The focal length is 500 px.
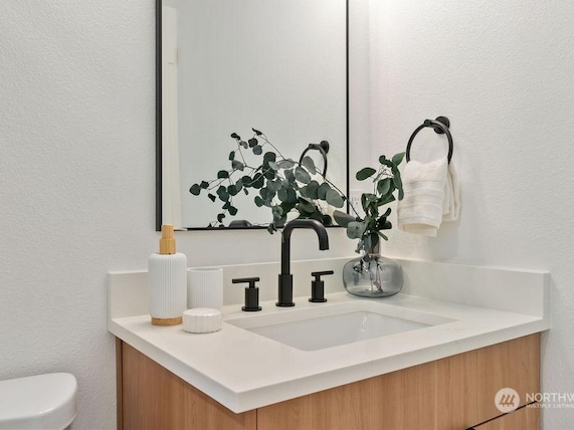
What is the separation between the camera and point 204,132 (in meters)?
1.32

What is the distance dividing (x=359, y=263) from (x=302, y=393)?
2.28ft

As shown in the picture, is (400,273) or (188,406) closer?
(188,406)

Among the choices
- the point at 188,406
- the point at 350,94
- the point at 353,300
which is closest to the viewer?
the point at 188,406

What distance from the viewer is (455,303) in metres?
1.33

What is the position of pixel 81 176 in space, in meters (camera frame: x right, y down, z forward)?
(-0.47, -0.09, 1.15)

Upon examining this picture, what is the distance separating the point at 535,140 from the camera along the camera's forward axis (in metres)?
1.18

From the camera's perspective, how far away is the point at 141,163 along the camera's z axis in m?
1.22

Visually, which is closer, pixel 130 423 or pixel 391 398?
pixel 391 398

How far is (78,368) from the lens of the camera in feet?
3.73

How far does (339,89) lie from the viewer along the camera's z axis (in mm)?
1610

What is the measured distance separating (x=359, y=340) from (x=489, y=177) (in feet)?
1.78

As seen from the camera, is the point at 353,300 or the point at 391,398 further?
the point at 353,300

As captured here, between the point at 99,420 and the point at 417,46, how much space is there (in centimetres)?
132

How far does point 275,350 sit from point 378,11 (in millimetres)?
1218

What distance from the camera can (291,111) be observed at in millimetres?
1495

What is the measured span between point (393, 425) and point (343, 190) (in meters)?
0.86

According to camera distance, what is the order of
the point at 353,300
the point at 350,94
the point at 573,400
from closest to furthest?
1. the point at 573,400
2. the point at 353,300
3. the point at 350,94

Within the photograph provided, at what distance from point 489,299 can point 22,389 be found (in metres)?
1.07

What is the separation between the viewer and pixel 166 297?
107cm

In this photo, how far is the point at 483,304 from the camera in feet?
4.17

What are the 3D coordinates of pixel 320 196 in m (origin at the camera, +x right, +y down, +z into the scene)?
(0.09, -0.05, 1.32)

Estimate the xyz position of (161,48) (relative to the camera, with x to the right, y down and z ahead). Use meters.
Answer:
(-0.31, -0.42, 1.25)
